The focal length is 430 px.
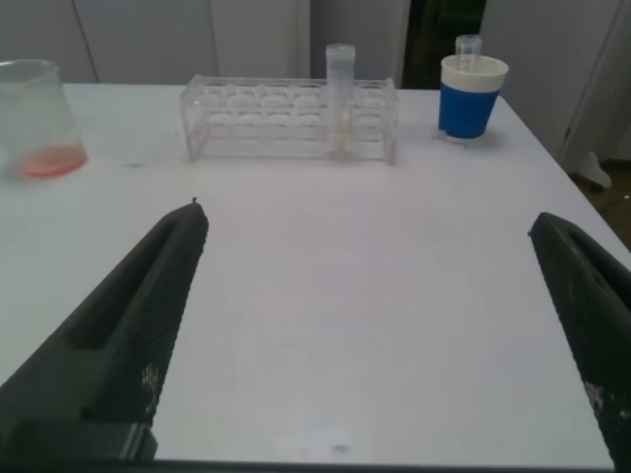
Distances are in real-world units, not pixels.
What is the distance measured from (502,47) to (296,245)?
1.420 metres

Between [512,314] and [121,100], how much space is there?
0.608 m

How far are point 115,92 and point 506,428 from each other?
0.692 meters

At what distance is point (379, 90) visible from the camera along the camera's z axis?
0.518 metres

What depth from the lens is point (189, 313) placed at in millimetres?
322

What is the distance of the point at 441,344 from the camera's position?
296mm

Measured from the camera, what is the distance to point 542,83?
1479 millimetres

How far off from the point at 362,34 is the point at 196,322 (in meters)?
1.116

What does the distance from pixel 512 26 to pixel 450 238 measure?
1.348m

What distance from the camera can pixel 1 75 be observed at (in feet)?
1.468

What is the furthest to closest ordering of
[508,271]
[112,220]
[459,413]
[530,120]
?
[530,120]
[112,220]
[508,271]
[459,413]

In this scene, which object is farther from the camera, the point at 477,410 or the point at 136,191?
the point at 136,191

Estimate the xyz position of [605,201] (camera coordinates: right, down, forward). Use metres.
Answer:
(1.144, -0.137, 1.626)

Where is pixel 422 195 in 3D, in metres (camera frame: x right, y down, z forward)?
(0.113, -0.043, 0.444)

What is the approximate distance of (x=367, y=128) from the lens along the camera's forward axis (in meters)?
0.509

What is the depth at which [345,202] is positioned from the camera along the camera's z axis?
43.1 cm

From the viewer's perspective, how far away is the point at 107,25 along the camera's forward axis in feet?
4.370

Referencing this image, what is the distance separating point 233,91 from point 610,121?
174.0 cm

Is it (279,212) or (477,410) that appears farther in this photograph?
(279,212)

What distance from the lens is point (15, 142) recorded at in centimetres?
44.7

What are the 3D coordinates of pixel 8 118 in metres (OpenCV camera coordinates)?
(-0.301, -0.115, 0.429)

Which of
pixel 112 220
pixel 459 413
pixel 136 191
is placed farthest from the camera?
pixel 136 191

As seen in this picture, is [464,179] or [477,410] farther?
[464,179]
